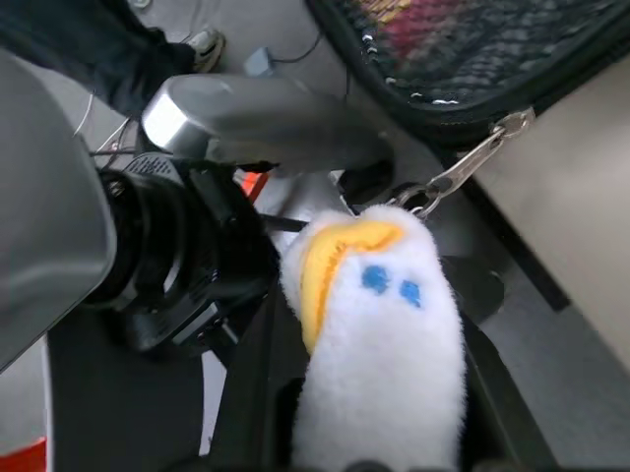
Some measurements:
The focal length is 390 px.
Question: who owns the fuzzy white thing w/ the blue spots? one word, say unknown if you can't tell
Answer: Unknown

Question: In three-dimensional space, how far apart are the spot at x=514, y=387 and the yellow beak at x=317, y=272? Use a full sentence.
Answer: The yellow beak at x=317, y=272 lies at a distance from the spot at x=514, y=387 of about 3.9 centimetres.

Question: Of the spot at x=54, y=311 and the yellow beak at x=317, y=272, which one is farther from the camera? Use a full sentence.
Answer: Depth comparison of the yellow beak at x=317, y=272 and the spot at x=54, y=311: the farther is the spot at x=54, y=311.

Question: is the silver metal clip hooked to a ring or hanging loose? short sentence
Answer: The clip is hooked to a ring.

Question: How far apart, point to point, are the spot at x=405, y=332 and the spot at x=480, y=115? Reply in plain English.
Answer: Straight-line distance, the spot at x=405, y=332 to the spot at x=480, y=115: 9.5 centimetres.

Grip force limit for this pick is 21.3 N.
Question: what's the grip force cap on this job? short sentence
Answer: The grip force cap is 21.3 N.

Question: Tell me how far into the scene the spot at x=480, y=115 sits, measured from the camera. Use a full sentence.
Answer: As far as I can tell, the spot at x=480, y=115 is 12.6 centimetres from the camera.

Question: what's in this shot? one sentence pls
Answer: A fuzzy white plush with a yellow patch and two blue spots is in the foreground near a metal clip and a black-edged mesh bag, with grey and black equipment and someone's leg and shoe behind it.

